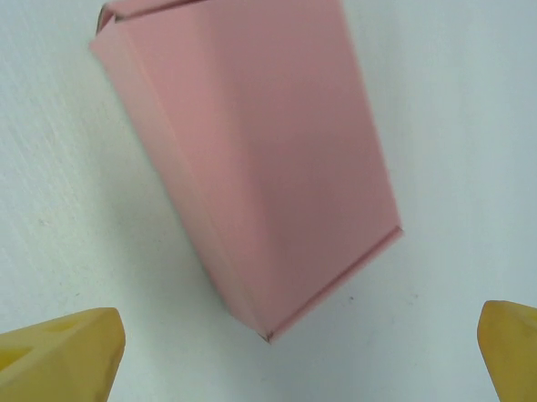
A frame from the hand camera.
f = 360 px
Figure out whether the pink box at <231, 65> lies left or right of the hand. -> left
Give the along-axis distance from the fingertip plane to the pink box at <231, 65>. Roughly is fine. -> 7 cm
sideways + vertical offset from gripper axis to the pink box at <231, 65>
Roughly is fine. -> left 2 cm; up 5 cm
